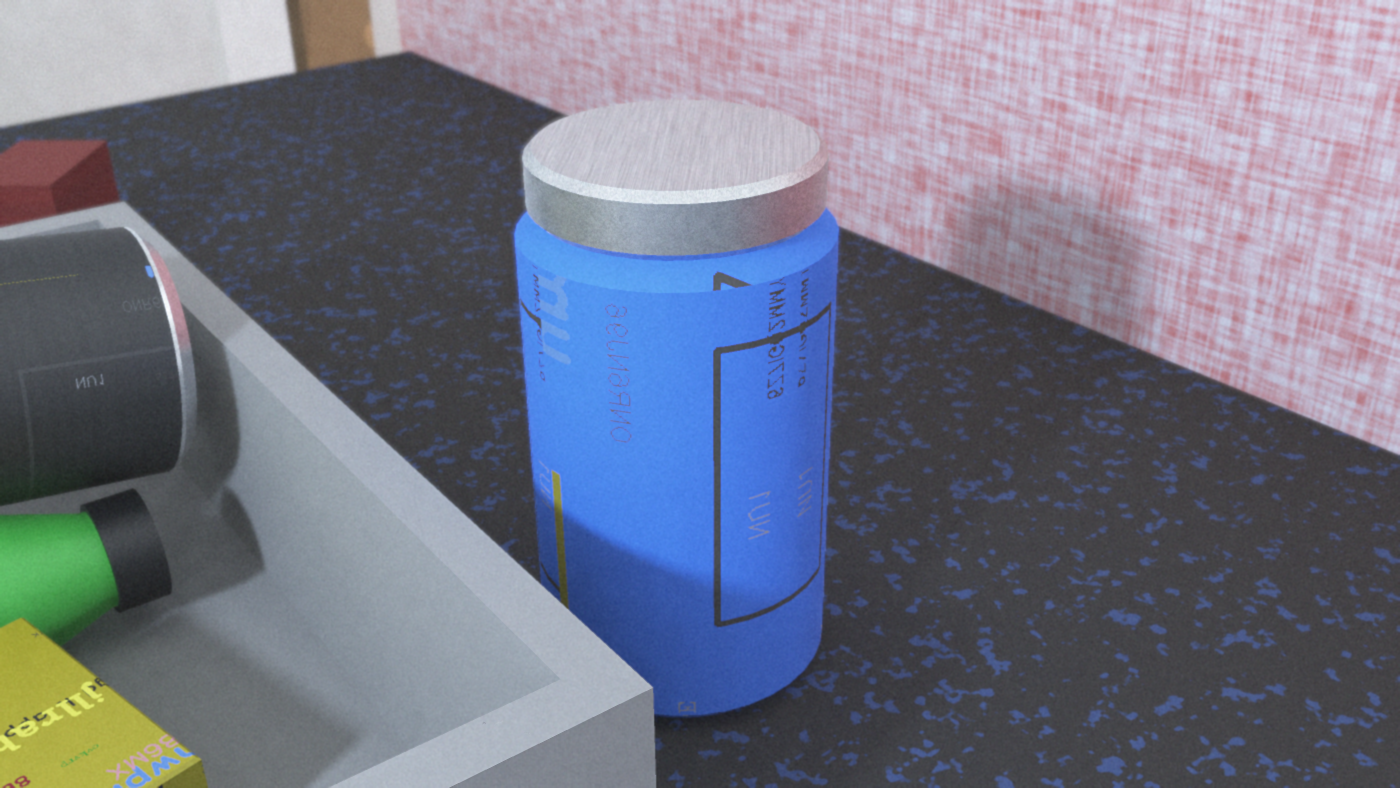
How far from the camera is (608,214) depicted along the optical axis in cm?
27.8

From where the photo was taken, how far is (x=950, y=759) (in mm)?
328

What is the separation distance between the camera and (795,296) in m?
0.29

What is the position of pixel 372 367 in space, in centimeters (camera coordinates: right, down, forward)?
(-12.1, -1.0, 50.9)

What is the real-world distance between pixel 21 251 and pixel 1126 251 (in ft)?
1.20

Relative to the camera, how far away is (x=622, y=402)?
0.29m

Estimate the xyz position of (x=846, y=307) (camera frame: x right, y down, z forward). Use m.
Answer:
(0.058, -0.035, 0.551)

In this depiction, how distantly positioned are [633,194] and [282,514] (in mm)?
145

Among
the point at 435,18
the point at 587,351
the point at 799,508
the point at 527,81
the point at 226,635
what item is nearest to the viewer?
the point at 587,351

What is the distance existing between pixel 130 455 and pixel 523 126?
17.70 inches

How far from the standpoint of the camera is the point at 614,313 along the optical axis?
0.933 feet

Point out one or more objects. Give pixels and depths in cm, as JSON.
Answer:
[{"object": "jar", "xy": [682, 388], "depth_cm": 29.0}]

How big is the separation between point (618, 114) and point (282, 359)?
10.7 cm

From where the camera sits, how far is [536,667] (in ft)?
0.81

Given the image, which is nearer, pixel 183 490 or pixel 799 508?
pixel 799 508

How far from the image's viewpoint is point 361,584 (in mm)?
320

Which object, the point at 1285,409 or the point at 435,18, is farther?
the point at 435,18

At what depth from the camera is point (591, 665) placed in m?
0.24
